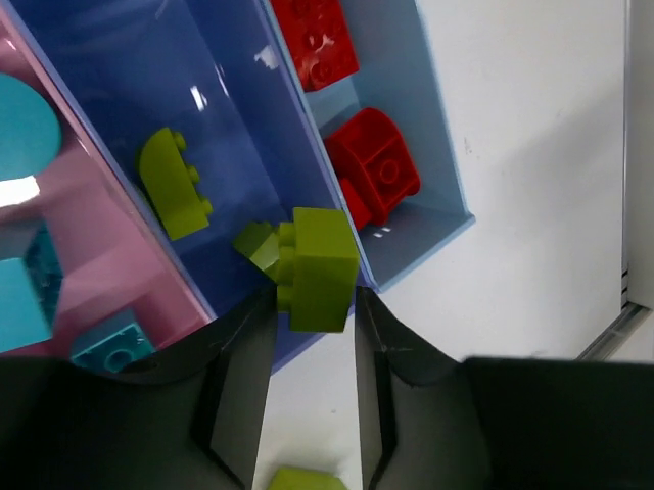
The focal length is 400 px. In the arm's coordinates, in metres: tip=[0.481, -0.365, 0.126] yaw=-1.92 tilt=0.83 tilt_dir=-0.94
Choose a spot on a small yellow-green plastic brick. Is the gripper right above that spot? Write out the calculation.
Small yellow-green plastic brick: at (258, 242)
Where the gripper would land: (310, 293)
Error right in the image ≈ 0.009 m (measured parallel to the ground, though from here the point appears left of the landing spot)
Error up in the image ≈ 0.005 m
Image right, in the arm's axes = (cos(yaw), sin(yaw)) = (cos(-1.92), sin(-1.92)) = (-0.342, -0.940)
Image up, in the arm's axes = (-sin(yaw), cos(yaw)) = (0.940, -0.342)
Move = error right × image right + error up × image up = 0.009 × (-0.342, -0.940) + 0.005 × (0.940, -0.342) = (0.002, -0.010) m
Target = tip + move = (0.481, -0.365) + (0.002, -0.010) = (0.483, -0.375) m
Length of the move = √(0.002² + (-0.010)²) = 0.010 m
Lined up (within 0.02 m)? 0.010 < 0.02, so yes
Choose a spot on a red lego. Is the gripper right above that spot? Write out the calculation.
Red lego: at (369, 153)
Where the gripper would land: (310, 293)
Error right in the image ≈ 0.066 m
Error up in the image ≈ 0.052 m
Image right, in the arm's axes = (cos(yaw), sin(yaw)) = (cos(-1.92), sin(-1.92)) = (-0.342, -0.940)
Image up, in the arm's axes = (-sin(yaw), cos(yaw)) = (0.940, -0.342)
Move = error right × image right + error up × image up = 0.066 × (-0.342, -0.940) + 0.052 × (0.940, -0.342) = (0.026, -0.080) m
Target = tip + move = (0.481, -0.365) + (0.026, -0.080) = (0.507, -0.445) m
Length of the move = √(0.026² + (-0.080)²) = 0.084 m
Lined up (within 0.02 m)? 0.084 ≥ 0.02, so no
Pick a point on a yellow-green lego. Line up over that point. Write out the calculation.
Yellow-green lego: at (182, 209)
Where the gripper would land: (310, 293)
Error right in the image ≈ -0.031 m
Error up in the image ≈ 0.026 m
Image right, in the arm's axes = (cos(yaw), sin(yaw)) = (cos(-1.92), sin(-1.92)) = (-0.342, -0.940)
Image up, in the arm's axes = (-sin(yaw), cos(yaw)) = (0.940, -0.342)
Move = error right × image right + error up × image up = -0.031 × (-0.342, -0.940) + 0.026 × (0.940, -0.342) = (0.035, 0.020) m
Target = tip + move = (0.481, -0.365) + (0.035, 0.020) = (0.516, -0.345) m
Length of the move = √(0.035² + 0.020²) = 0.040 m
Lined up before moving (within 0.02 m)? 0.040 ≥ 0.02, so no
